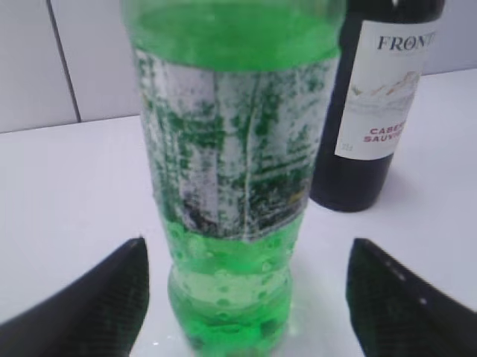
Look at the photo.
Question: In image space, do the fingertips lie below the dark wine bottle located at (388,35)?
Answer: Yes.

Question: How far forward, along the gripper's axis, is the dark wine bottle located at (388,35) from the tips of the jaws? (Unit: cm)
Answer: 10.0 cm.

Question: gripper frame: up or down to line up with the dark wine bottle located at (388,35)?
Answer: Up.

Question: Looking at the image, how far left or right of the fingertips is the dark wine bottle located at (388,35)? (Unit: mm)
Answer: 73 mm to the right.

